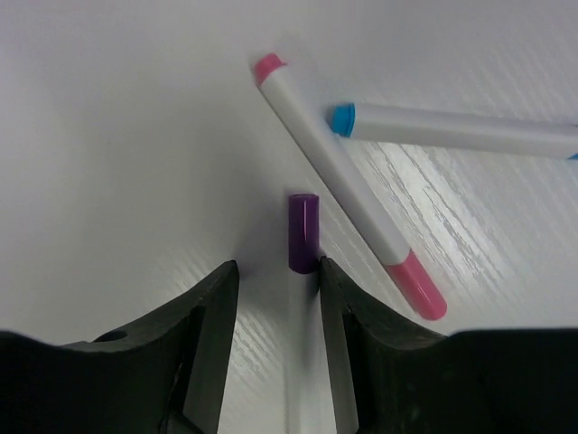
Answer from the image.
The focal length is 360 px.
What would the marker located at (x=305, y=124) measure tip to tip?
12.3 cm

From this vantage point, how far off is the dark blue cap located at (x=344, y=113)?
13.0 cm

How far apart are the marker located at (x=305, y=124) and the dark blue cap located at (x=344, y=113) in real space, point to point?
1.5 cm

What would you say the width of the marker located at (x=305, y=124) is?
1.3 cm

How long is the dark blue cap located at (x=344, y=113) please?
1.2 cm

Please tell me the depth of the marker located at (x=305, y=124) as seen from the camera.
13.2 cm

